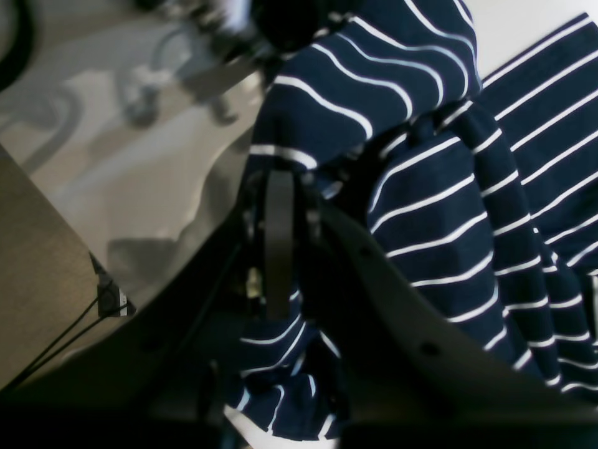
| pixel x=502, y=29 observed depth | 26.4 centimetres |
| pixel x=173, y=56 camera depth | 25.0 centimetres |
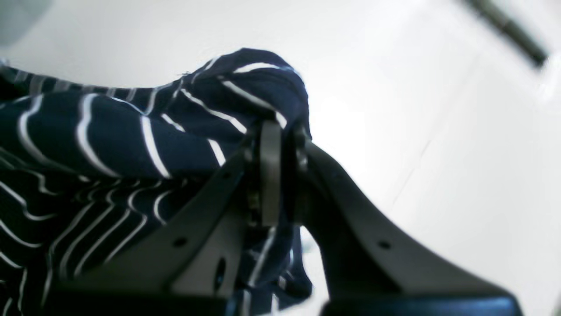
| pixel x=62, y=22 observed depth | 22.5 centimetres |
| pixel x=184, y=56 camera depth | 24.0 centimetres |
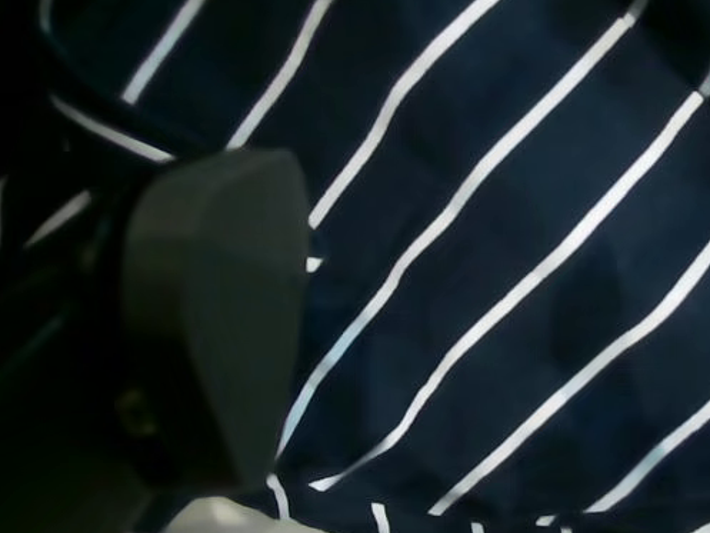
| pixel x=343, y=399 observed depth | 20.7 centimetres |
| pixel x=82, y=57 camera depth | 19.9 centimetres |
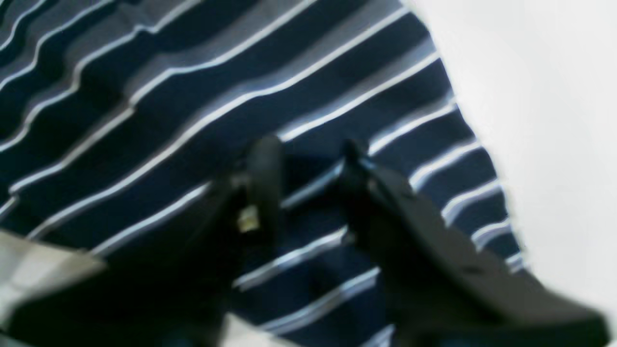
| pixel x=554, y=240 observed depth | 17.3 centimetres |
| pixel x=452, y=29 camera depth | 14.7 centimetres |
